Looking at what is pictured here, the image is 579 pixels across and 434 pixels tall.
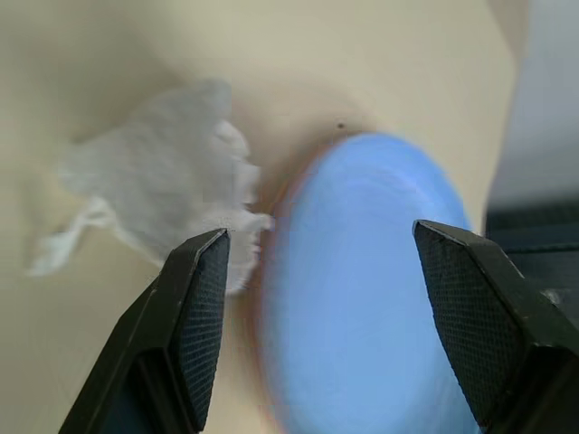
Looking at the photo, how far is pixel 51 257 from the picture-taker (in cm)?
12.1

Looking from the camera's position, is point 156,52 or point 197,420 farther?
point 156,52

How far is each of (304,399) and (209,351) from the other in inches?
4.33

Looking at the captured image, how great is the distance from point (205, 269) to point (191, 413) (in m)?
0.028

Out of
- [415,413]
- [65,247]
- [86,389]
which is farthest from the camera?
[415,413]

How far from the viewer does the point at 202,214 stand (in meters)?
0.127

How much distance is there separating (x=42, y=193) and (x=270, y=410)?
13.0 cm

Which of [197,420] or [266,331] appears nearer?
[197,420]

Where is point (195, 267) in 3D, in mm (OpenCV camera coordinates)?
(-18, 10, 74)

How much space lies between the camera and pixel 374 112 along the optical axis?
271mm

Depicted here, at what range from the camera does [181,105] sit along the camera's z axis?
0.429 feet

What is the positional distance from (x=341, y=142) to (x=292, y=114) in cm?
3.7

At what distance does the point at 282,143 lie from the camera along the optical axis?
0.659ft

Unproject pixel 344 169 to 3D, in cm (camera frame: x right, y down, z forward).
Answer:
(3.4, -2.7, 20.7)

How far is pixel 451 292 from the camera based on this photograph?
0.269 feet

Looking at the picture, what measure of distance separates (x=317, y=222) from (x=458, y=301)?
0.386ft

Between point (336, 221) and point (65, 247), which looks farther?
point (336, 221)

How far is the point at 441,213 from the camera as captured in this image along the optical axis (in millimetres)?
265

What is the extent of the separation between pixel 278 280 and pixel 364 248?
0.081 metres

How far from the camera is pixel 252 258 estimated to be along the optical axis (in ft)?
0.425

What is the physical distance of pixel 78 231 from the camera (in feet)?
0.415

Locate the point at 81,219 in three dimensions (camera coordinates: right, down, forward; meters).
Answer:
(-0.074, 0.001, 0.128)

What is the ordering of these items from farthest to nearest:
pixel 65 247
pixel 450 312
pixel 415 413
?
pixel 415 413
pixel 65 247
pixel 450 312
